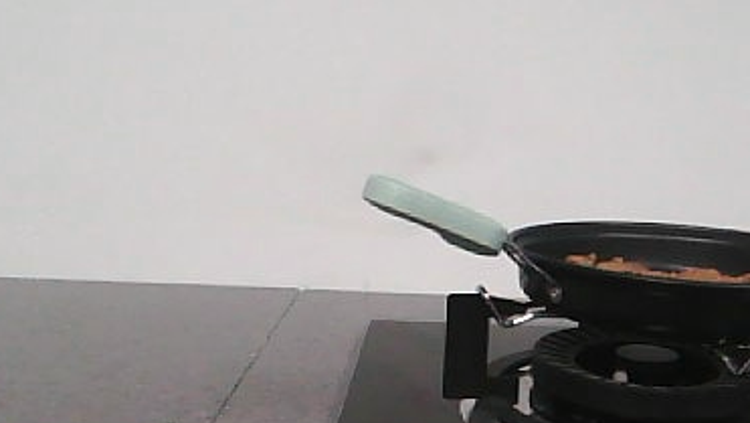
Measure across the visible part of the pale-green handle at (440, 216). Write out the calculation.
Physical size ≈ 6.3 cm
Endpoints: (367, 185), (504, 244)
Size in the image = √((504 − 367)² + (244 − 185)²) = 149 px
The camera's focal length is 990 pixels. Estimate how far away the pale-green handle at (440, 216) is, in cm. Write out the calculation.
Depth = focal length × physical size ÷ size in the image = 990 × 6.3 ÷ 149 = 41.9 cm
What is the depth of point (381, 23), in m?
0.697
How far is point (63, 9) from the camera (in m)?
0.691
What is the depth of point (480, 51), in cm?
70.4
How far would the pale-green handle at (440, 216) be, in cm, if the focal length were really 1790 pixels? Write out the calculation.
Depth = focal length × physical size ÷ size in the image = 1790 × 6.3 ÷ 149 = 75.7 cm
